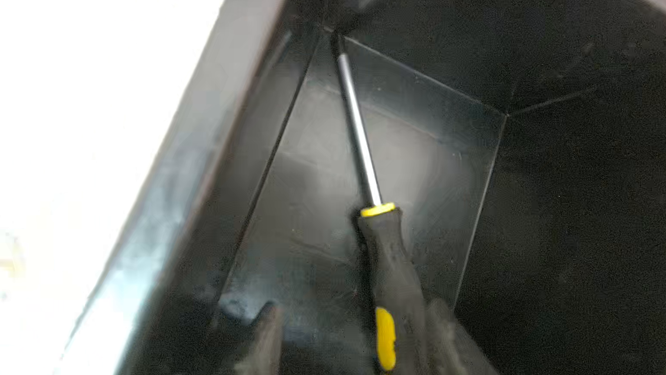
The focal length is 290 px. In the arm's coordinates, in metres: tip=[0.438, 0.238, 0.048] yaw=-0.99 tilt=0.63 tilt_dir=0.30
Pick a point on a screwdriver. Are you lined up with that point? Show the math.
Screwdriver: at (385, 256)
Spot straight below the gripper: (346, 290)
Error right in the image ~ 0.017 m
Error up in the image ~ 0.014 m
Image right, in the arm's axes = (cos(yaw), sin(yaw)) = (cos(-0.99), sin(-0.99)) = (0.549, -0.836)
Image up, in the arm's axes = (-sin(yaw), cos(yaw)) = (0.836, 0.549)
Move = error right * image right + error up * image up = 0.017 * (0.549, -0.836) + 0.014 * (0.836, 0.549) = (0.021, -0.007) m
New position = tip + move = (0.438, 0.238) + (0.021, -0.007) = (0.459, 0.231) m
Length of the move = sqrt(0.021**2 + (-0.007)**2) = 0.022 m
Lined up (within 0.02 m)? 0.022 >= 0.02, so no
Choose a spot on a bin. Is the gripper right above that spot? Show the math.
Bin: at (587, 54)
Spot straight below the gripper: (346, 290)
Error right in the image ~ 0.061 m
Error up in the image ~ 0.076 m
Image right, in the arm's axes = (cos(yaw), sin(yaw)) = (cos(-0.99), sin(-0.99)) = (0.549, -0.836)
Image up, in the arm's axes = (-sin(yaw), cos(yaw)) = (0.836, 0.549)
Move = error right * image right + error up * image up = 0.061 * (0.549, -0.836) + 0.076 * (0.836, 0.549) = (0.097, -0.009) m
New position = tip + move = (0.438, 0.238) + (0.097, -0.009) = (0.535, 0.229) m
Length of the move = sqrt(0.097**2 + (-0.009)**2) = 0.097 m
Lined up (within 0.02 m)? 0.097 >= 0.02, so no
